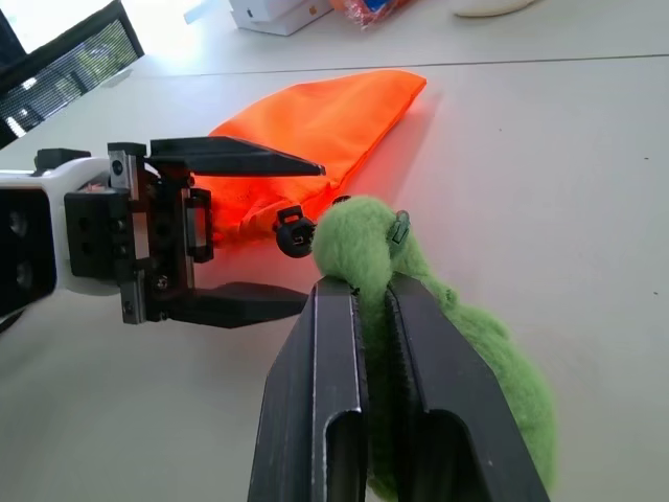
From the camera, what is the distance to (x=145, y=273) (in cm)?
17.0

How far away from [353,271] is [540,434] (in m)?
0.049

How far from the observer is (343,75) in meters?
0.385

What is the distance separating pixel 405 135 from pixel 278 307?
169mm

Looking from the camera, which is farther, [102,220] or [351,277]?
[102,220]

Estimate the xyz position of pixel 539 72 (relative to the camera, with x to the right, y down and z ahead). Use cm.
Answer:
(14.1, -11.9, 27.4)

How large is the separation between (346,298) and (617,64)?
27.4 cm

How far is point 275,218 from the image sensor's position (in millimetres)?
173

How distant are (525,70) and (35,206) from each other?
0.980 ft

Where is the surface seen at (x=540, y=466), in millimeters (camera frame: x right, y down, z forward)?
(41, 42, 79)

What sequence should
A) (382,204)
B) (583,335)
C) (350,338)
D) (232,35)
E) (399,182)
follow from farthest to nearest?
(232,35) > (399,182) > (583,335) > (382,204) > (350,338)

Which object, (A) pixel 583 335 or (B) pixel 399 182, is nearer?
(A) pixel 583 335

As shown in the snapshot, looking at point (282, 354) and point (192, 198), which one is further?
point (192, 198)

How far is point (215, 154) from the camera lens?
0.165 m

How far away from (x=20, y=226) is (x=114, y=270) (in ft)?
0.118

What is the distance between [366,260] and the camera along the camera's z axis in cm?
8.7

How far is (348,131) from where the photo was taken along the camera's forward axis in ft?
0.854

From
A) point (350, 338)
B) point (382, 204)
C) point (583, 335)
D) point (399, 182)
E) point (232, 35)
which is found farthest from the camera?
point (232, 35)

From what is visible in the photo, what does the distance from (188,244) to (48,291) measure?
2.27 inches

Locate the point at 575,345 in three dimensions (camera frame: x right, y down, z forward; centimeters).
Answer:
(8.9, 3.4, 14.7)

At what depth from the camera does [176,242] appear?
0.597ft

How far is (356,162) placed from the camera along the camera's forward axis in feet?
0.808

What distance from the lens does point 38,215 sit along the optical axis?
159 millimetres
